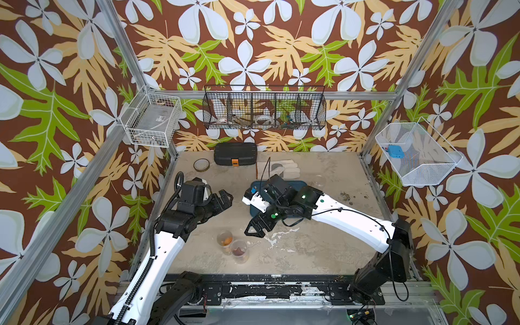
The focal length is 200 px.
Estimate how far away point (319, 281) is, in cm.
79.3
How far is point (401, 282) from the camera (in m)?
0.45
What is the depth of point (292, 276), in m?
0.82
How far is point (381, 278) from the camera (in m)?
0.53
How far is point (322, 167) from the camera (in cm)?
117.4
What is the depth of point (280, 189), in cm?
56.7
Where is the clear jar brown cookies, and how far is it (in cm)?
(240, 251), 79.4 cm
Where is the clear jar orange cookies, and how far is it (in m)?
(225, 239), 0.825 m
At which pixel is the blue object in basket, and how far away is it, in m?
(395, 151), 0.877 m
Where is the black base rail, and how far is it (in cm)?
(328, 289), 77.0 cm
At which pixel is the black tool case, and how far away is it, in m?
(237, 154), 1.151 m
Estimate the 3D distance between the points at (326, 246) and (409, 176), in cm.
42.7
